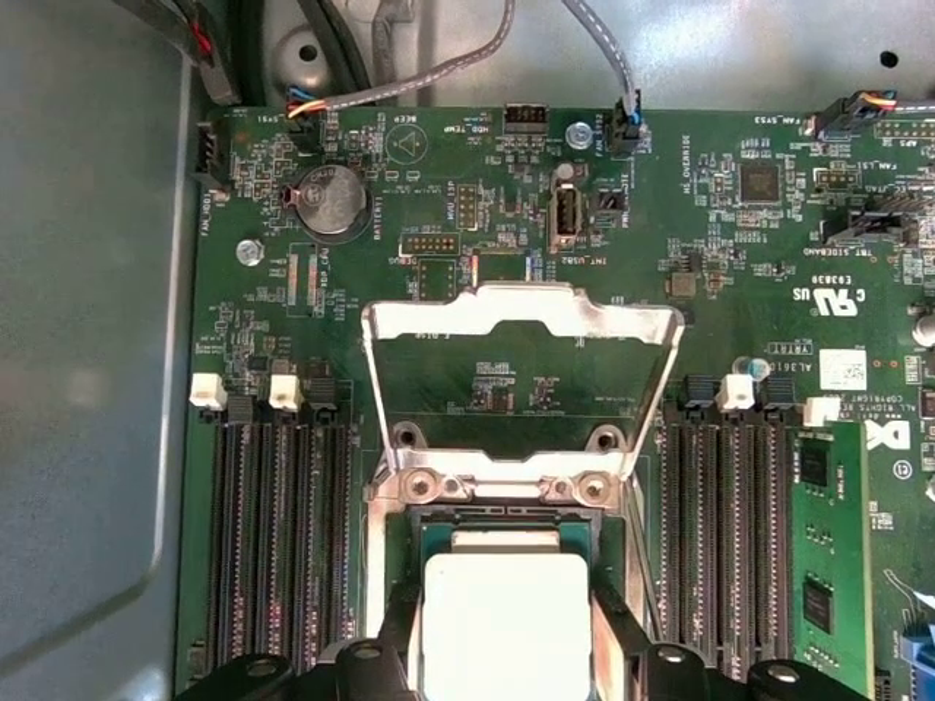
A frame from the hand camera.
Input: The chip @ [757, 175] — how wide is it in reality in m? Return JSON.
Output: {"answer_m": 0.011}
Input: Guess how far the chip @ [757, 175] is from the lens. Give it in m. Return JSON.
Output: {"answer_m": 0.165}
